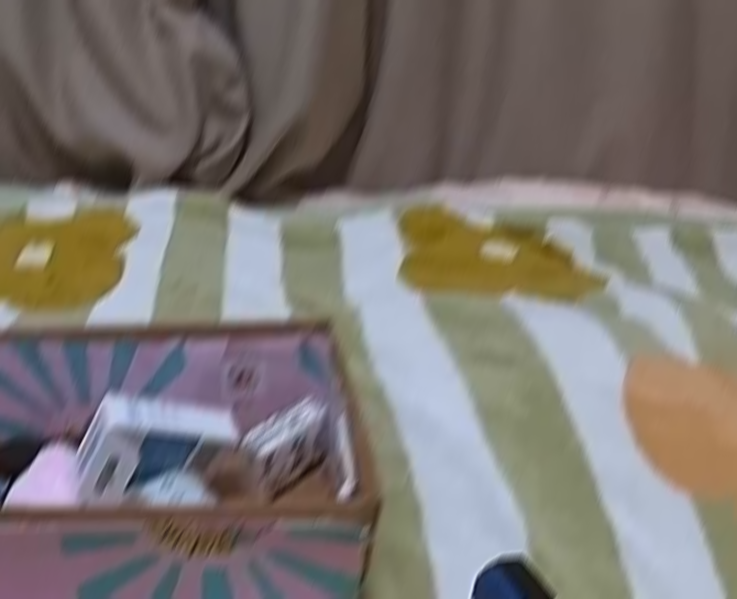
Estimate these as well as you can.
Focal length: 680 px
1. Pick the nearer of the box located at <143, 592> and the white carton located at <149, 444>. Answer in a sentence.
The closer one is the box.
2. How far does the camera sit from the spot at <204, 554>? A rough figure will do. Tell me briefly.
About 12 inches from the camera.
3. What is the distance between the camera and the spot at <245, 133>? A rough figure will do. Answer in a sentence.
I'd estimate 39 inches.
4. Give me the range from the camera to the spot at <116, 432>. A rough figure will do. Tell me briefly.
Depth: 14 inches.
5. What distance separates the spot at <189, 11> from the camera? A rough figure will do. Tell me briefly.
36 inches.
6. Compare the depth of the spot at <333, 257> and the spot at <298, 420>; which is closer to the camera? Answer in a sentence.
The spot at <298, 420> is closest.
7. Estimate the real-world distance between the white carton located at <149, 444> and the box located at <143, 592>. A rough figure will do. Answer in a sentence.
I'd say 4 inches.
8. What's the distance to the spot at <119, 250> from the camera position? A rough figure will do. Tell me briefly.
30 inches or so.
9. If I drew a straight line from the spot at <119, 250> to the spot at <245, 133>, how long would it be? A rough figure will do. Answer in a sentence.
They're about 12 inches apart.
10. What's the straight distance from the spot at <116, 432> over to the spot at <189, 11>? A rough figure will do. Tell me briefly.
Estimated: 30 inches.
